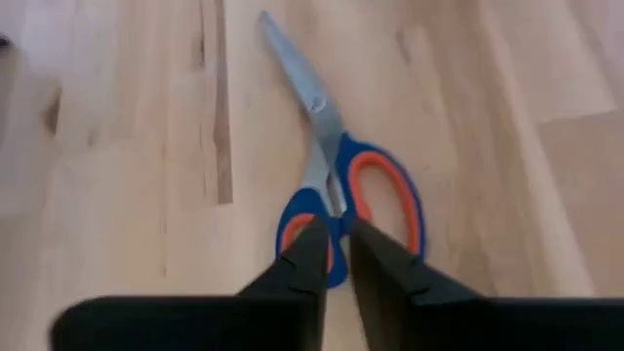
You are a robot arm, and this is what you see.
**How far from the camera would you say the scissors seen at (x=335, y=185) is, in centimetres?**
~17.8 centimetres

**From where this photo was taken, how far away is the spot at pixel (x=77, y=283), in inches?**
~7.4 inches

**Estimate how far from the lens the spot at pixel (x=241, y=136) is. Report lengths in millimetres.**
~200 millimetres

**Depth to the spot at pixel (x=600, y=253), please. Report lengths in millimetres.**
~153 millimetres

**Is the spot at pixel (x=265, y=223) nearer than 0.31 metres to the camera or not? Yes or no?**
Yes

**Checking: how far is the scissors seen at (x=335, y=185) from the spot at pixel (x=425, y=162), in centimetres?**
~5.2 centimetres

